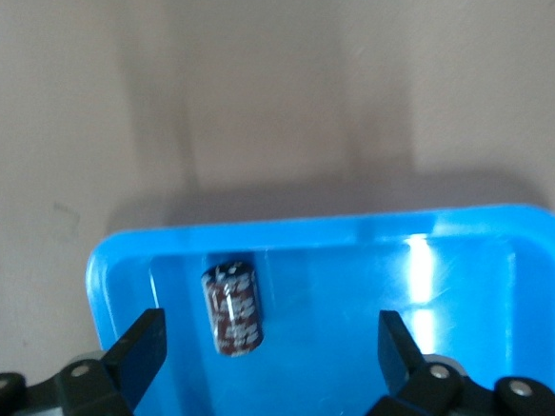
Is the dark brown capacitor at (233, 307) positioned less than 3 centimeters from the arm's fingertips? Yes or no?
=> No.
